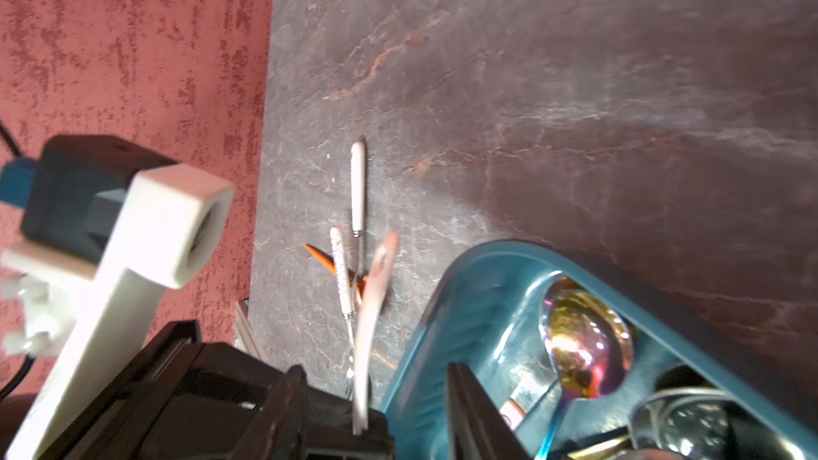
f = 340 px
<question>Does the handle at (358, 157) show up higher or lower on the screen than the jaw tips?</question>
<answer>higher</answer>
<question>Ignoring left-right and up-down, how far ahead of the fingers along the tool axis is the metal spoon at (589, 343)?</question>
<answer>about 4.8 cm</answer>
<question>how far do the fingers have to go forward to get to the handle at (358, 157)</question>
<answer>about 24.9 cm</answer>
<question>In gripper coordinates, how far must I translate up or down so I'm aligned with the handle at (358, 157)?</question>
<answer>down: 3.0 cm</answer>
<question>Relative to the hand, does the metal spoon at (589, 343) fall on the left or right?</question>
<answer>right</answer>
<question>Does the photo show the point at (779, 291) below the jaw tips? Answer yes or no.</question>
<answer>no</answer>
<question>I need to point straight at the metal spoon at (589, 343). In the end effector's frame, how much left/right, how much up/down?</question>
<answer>right: 9.7 cm, then down: 3.8 cm</answer>
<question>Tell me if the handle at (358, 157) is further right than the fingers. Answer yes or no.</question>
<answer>no</answer>
